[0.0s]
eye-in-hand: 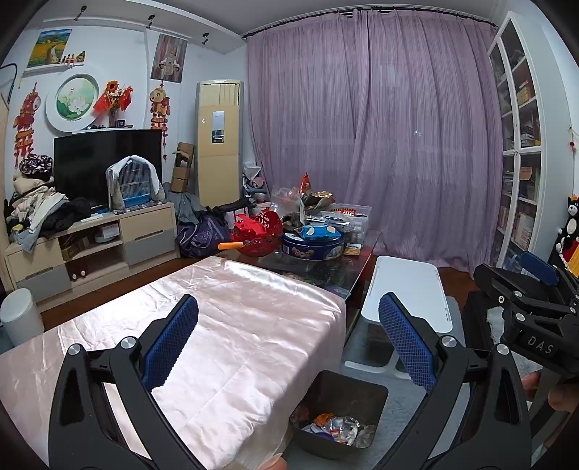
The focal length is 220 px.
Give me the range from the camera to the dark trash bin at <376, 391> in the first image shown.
By my estimate, the dark trash bin at <376, 391> in the first image shown is 42 centimeters from the camera.
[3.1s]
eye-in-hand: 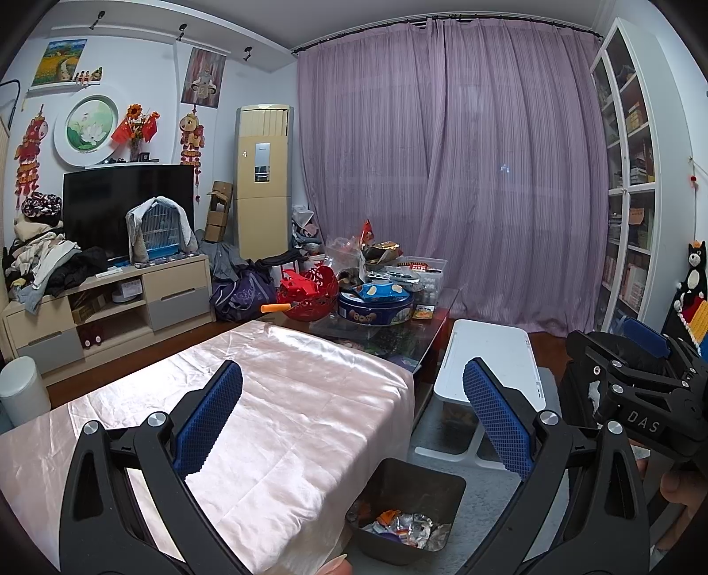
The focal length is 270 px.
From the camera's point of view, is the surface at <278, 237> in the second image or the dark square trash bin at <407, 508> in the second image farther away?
In terms of distance to the camera, between the dark square trash bin at <407, 508> in the second image and the surface at <278, 237> in the second image the larger belongs to the surface at <278, 237> in the second image.
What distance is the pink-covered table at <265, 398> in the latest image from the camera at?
Seen from the camera, the pink-covered table at <265, 398> in the latest image lies at a depth of 47 centimeters.
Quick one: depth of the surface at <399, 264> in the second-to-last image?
In camera coordinates, the surface at <399, 264> in the second-to-last image has a depth of 104 centimeters.
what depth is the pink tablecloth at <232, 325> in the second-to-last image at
The photo places the pink tablecloth at <232, 325> in the second-to-last image at a depth of 46 centimeters.
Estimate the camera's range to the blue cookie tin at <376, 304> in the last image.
The blue cookie tin at <376, 304> in the last image appears at a camera distance of 81 centimeters.
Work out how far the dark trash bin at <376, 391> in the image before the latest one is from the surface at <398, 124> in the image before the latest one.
A string stretched from the dark trash bin at <376, 391> in the image before the latest one to the surface at <398, 124> in the image before the latest one would measure 180 centimeters.
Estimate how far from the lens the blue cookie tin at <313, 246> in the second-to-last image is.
The blue cookie tin at <313, 246> in the second-to-last image lies at roughly 80 centimeters from the camera.
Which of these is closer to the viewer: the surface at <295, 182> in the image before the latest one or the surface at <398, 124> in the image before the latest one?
Of the surface at <295, 182> in the image before the latest one and the surface at <398, 124> in the image before the latest one, the camera is closer to the surface at <398, 124> in the image before the latest one.
